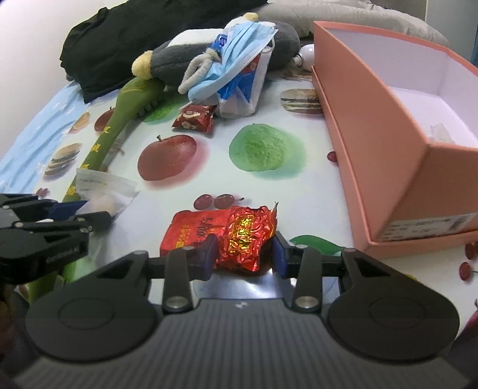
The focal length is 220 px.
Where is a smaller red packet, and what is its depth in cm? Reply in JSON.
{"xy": [194, 118], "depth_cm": 28.6}
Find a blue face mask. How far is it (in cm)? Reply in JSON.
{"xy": [239, 48], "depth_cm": 26.3}
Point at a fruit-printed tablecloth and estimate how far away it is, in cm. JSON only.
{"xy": [269, 99], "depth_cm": 34.0}
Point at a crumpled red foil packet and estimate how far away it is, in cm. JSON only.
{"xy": [221, 230], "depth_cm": 14.2}
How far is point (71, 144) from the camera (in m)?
0.35
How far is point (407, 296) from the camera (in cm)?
4.8
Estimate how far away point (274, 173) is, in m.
0.23
